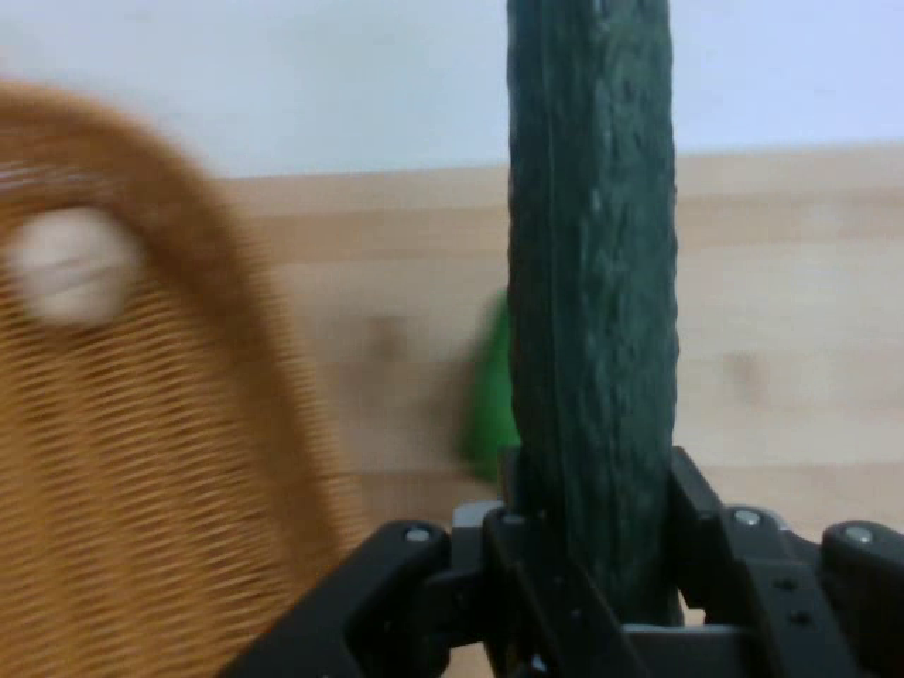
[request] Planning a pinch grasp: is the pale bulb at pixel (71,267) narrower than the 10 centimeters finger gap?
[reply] Yep.
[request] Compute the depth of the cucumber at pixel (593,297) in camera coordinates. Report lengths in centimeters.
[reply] Approx. 14.0 centimeters.
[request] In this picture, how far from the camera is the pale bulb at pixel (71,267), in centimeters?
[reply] Approx. 34.1 centimeters.
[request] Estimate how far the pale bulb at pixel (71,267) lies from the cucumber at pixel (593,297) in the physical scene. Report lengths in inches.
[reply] Approx. 10.5 inches.
